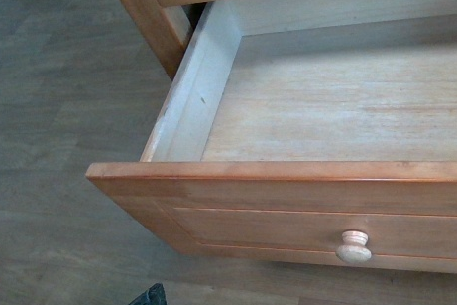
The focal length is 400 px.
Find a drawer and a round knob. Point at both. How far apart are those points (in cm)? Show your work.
Drawer: pixel (420, 113), depth ≈ 37.2 cm
Round knob: pixel (352, 252), depth ≈ 27.0 cm
Offset across the image ≈ 14.4 cm
Depth offset = 37.2 - 27.0 = 10.2 cm
Distance = √(offset across the image² + depth offset²) = √(14.4² + 10.2²) = 17.6 cm
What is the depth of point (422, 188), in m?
0.218
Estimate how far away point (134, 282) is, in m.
0.715
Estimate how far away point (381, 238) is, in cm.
28.6
